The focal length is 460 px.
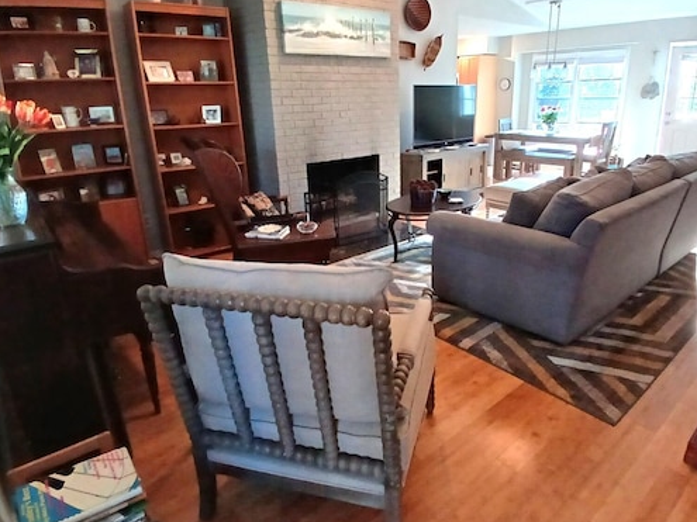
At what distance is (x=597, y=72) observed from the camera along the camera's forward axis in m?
7.31

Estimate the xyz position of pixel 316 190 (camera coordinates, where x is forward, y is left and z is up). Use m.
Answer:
(4.43, 0.30, 0.69)

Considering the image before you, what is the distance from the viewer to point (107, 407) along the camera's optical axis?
1.85 m

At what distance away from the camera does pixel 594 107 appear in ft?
24.6

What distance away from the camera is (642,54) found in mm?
6634

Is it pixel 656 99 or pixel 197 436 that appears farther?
pixel 656 99

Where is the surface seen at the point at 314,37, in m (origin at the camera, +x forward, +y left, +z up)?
(3.88, 0.28, 1.95)

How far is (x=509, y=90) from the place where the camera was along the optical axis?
25.9 feet

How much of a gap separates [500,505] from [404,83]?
15.8 feet

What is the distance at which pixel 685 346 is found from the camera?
245 cm

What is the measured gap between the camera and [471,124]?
583cm

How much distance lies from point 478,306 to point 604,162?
13.5 feet

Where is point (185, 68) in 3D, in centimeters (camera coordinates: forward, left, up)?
(393, 138, 166)

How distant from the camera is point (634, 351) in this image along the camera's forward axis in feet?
7.97

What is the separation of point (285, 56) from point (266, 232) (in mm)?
1890

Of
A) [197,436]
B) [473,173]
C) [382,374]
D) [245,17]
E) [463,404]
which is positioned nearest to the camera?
[382,374]

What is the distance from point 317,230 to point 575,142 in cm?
467

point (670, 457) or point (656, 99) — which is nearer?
point (670, 457)

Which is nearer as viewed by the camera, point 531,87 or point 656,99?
point 656,99

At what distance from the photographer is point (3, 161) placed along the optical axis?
1.59m

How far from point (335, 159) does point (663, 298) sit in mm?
2933

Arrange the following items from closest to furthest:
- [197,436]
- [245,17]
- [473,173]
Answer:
[197,436] < [245,17] < [473,173]

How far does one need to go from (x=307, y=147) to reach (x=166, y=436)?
9.06 feet
